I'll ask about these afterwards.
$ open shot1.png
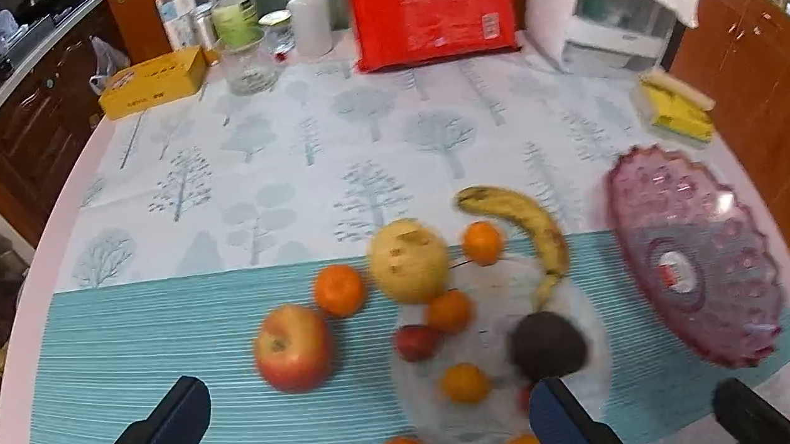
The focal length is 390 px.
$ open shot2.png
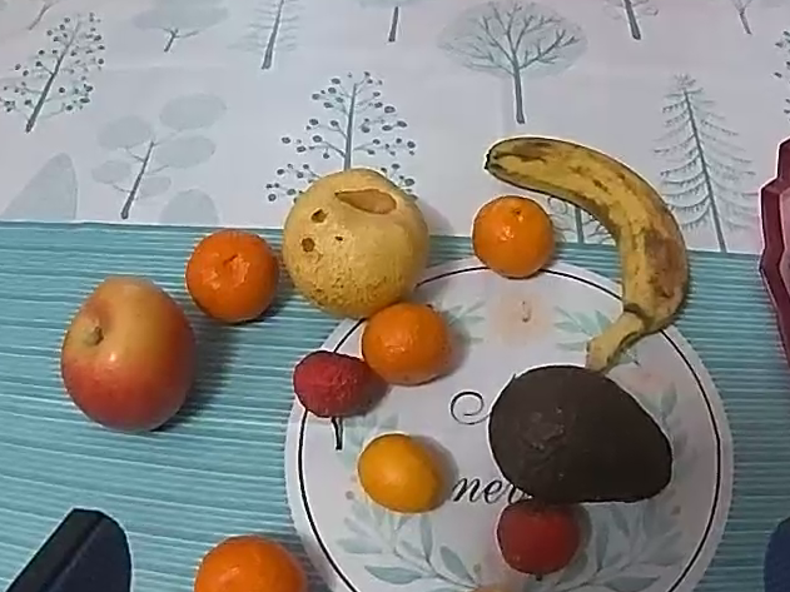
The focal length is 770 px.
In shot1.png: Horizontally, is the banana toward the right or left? right
